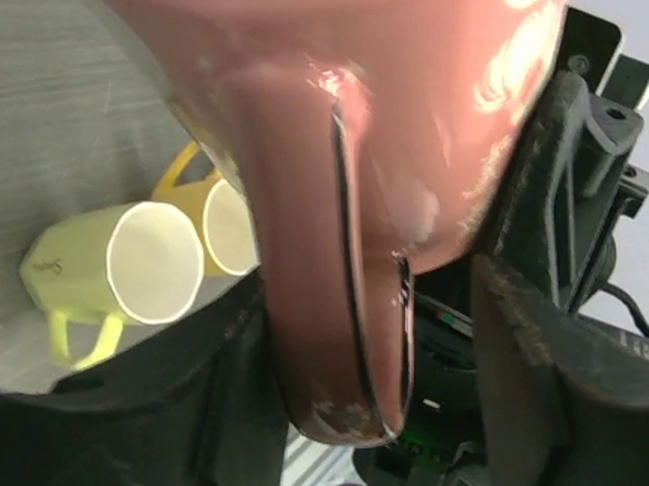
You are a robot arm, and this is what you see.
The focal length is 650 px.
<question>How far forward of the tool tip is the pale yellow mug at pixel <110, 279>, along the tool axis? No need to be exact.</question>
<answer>13cm.</answer>
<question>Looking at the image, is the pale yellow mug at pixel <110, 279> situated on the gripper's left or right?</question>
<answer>Easy: left.</answer>
